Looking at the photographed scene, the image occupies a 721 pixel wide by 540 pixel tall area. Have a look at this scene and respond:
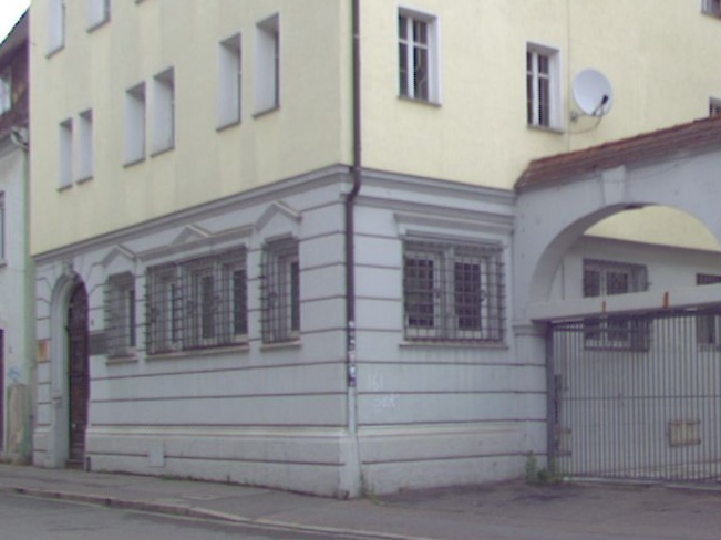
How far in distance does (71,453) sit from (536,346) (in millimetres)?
11563

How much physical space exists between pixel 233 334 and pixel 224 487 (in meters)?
2.46

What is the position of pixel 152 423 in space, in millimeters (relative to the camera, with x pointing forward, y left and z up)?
(20573, 3664, -2697)

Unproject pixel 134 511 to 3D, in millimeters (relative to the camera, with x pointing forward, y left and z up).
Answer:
(16147, 3139, -3347)

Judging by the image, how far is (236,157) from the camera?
18.2 metres

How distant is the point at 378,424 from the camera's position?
51.9ft

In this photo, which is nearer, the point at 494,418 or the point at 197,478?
the point at 494,418

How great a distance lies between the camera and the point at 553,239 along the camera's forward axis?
55.7 feet

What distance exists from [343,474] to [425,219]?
3.91m

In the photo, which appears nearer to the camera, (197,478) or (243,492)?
(243,492)

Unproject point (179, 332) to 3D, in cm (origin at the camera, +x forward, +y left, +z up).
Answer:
(2038, 311, -110)

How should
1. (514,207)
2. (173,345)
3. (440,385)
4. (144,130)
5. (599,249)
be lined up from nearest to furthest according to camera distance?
(440,385) → (514,207) → (599,249) → (173,345) → (144,130)

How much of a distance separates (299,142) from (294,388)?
3.54 meters

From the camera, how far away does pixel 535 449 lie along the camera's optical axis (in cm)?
1707

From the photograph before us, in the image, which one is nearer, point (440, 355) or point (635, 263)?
point (440, 355)

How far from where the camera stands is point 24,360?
25891mm

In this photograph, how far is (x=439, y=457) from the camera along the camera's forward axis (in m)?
16.2

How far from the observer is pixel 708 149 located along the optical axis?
566 inches

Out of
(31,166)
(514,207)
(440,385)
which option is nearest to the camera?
(440,385)

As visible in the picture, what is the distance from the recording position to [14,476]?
2385 centimetres

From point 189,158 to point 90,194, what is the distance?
4.31 metres

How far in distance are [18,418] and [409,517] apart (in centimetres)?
1456

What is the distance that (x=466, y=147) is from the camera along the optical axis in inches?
668
